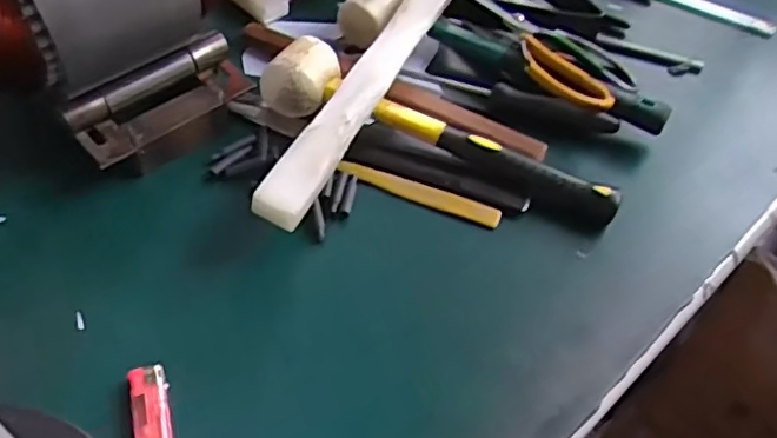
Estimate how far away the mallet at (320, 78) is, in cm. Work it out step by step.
Edges: (264, 71), (621, 197)
Real size: about 29.3 cm
Apparent size = sqrt((621 - 264)^2 + (197 - 71)^2) = 379 px
Focal length: about 700 px
Depth = focal length * real size / apparent size = 700 * 29.3 / 379 = 54.1 cm
